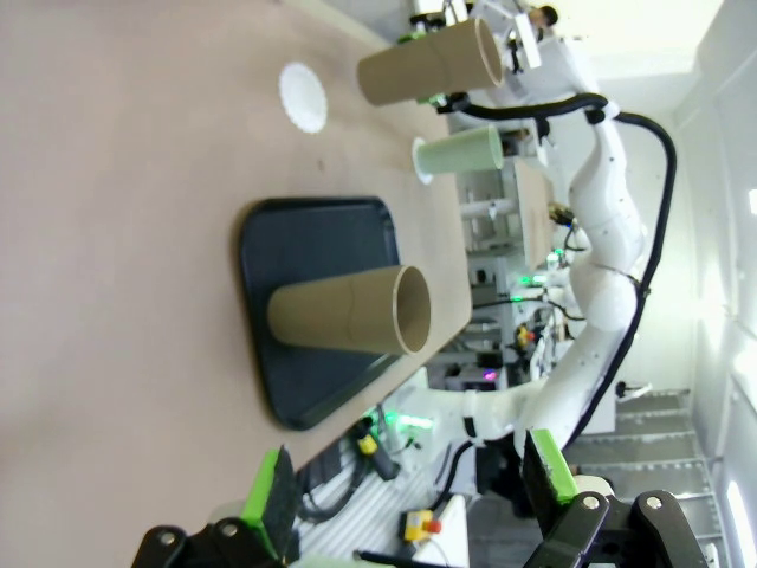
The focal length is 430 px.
Prompt: Measure the tan cup near column 374, row 310 for me, longest side. Report lengths in cm. Digits only.
Response: 17

Prompt: the black tray near column 292, row 239 or the tan cup near column 374, row 310 nearer to camera
Response: tan cup

Prompt: Before I do anything, I need to know how wide the tan cup near column 374, row 310 is. Report lengths in cm. Digits only.
Response: 7

